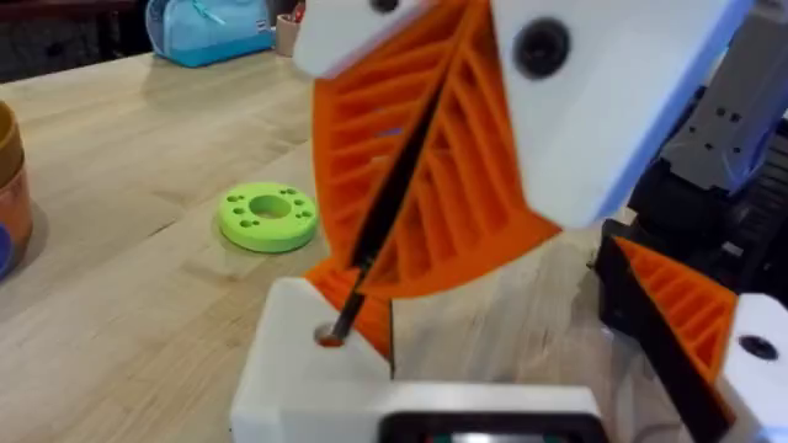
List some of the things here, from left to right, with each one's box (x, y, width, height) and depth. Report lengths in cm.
1. blue pencil case: [145, 0, 128, 68], 64.2 cm
2. green plastic disc: [218, 183, 100, 69], 39.3 cm
3. small beige pot: [275, 15, 25, 42], 77.1 cm

